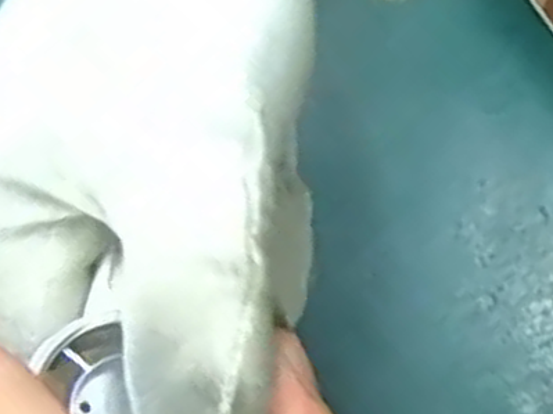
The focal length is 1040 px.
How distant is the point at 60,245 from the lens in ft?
0.604

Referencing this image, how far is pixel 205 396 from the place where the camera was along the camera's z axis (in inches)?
6.25

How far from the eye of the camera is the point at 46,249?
0.601 feet

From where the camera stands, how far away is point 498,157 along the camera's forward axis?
0.879ft

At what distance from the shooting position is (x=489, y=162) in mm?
267

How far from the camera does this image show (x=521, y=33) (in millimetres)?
287

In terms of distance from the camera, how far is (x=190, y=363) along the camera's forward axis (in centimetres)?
16.0

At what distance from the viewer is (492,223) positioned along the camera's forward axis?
0.853 ft

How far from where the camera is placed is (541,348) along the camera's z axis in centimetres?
24.5
